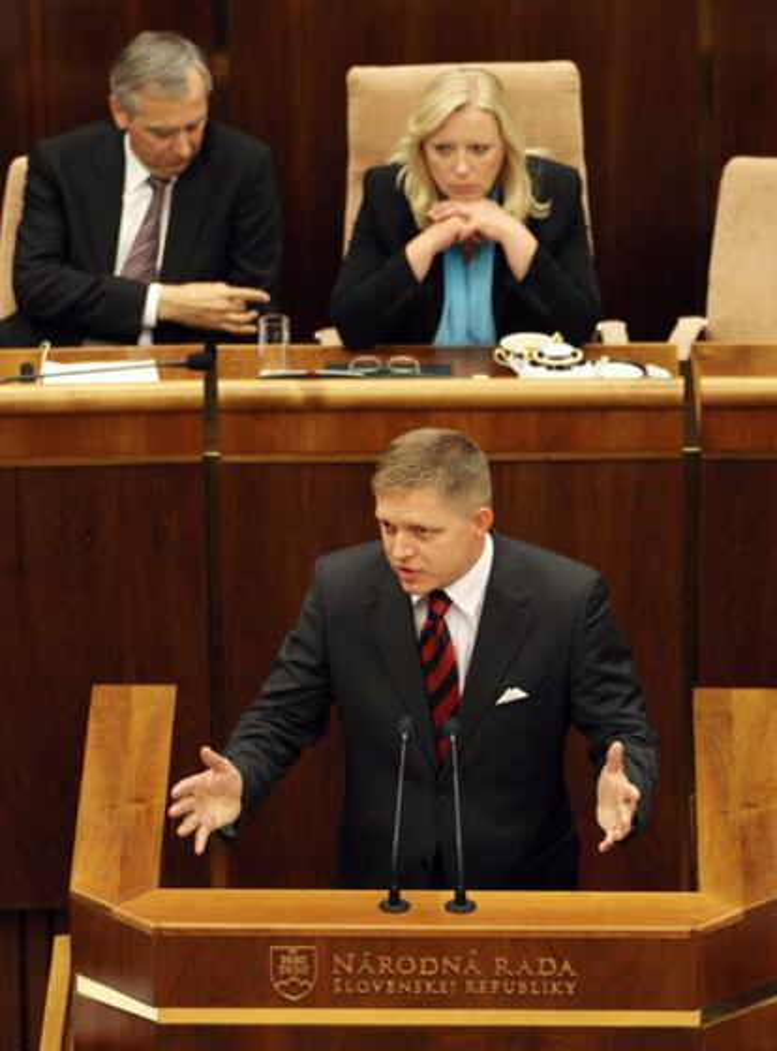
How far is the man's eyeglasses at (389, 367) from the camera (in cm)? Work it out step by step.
Opposite edges: (347, 366), (420, 366)
True size parallel to the image plane ≈ 11.1 cm
Apparent size = 420 − 347 = 73 px
Focal length ≈ 13190 px
Distance from the camera = focal length × true size ÷ apparent size = 13190 × 11.1 ÷ 73 = 2005.6 cm
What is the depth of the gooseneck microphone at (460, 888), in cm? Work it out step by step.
Opposite edges: (456, 722), (456, 914)
True size parallel to the image plane ≈ 27.2 cm
Apparent size = 914 − 722 = 192 px
Distance from the camera = focal length × true size ÷ apparent size = 13190 × 27.2 ÷ 192 = 1868.6 cm
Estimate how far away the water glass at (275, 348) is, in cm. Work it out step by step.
Opposite edges: (274, 313), (274, 374)
True size parallel to the image plane ≈ 9.3 cm
Apparent size = 374 − 313 = 61 px
Distance from the camera = focal length × true size ÷ apparent size = 13190 × 9.3 ÷ 61 = 2010.9 cm
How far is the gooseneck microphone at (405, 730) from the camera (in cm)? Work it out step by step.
Opposite edges: (400, 722), (396, 913)
True size parallel to the image plane ≈ 27.1 cm
Apparent size = √((400 − 396)² + (913 − 722)²) = 191 px
Distance from the camera = focal length × true size ÷ apparent size = 13190 × 27.1 ÷ 191 = 1871.5 cm
